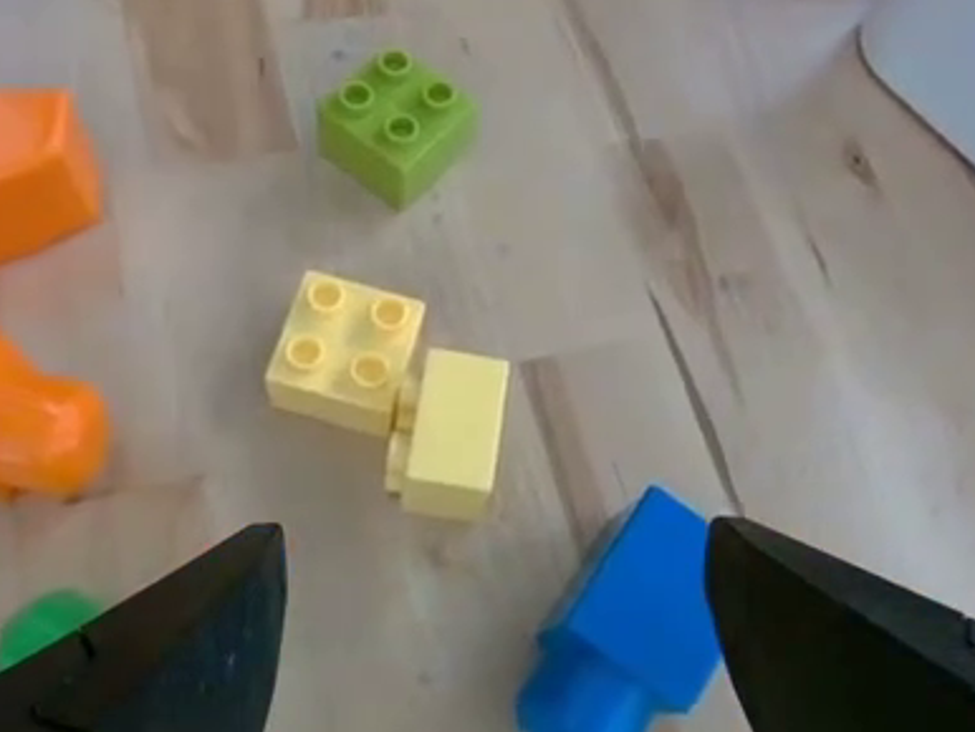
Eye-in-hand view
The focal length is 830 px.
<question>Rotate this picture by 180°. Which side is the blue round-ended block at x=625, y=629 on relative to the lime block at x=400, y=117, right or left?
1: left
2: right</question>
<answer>1</answer>
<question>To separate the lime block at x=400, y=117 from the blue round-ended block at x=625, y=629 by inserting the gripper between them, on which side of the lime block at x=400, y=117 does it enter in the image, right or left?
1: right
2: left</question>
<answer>1</answer>
